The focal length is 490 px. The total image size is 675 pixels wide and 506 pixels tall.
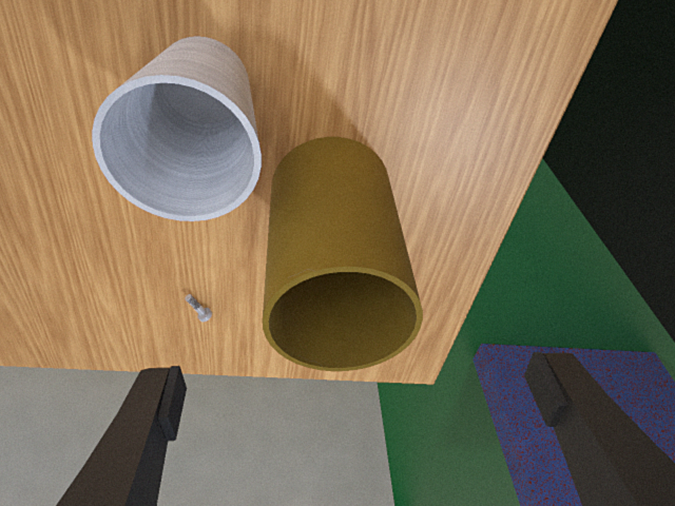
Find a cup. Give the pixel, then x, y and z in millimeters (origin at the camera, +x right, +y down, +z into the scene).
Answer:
(181, 133), at (-85, -65, 264)

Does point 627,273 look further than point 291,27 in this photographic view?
Yes

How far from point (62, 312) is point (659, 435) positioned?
1619 millimetres

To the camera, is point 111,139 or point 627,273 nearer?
point 111,139

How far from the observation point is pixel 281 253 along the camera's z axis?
0.761 feet

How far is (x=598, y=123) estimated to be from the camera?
740 millimetres

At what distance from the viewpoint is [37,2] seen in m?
0.23

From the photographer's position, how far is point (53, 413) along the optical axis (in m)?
0.63

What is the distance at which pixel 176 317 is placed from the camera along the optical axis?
38.9cm

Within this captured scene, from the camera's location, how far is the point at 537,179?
1189 millimetres

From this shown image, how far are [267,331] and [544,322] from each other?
1488mm

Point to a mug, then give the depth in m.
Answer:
(332,234), 0.224 m

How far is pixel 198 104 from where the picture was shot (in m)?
0.27

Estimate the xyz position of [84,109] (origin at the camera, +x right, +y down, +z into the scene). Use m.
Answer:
(-0.142, -0.081, 0.269)

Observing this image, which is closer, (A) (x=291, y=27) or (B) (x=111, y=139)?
(B) (x=111, y=139)

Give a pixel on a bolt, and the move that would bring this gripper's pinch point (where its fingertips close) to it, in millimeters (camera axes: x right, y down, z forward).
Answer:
[199, 309], offset (-111, 14, 248)

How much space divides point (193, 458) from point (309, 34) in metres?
0.55

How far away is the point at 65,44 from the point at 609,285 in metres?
1.53

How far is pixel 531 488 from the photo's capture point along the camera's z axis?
4.148ft

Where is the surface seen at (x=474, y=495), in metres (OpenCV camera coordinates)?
(0.658, 1.179, 2.416)
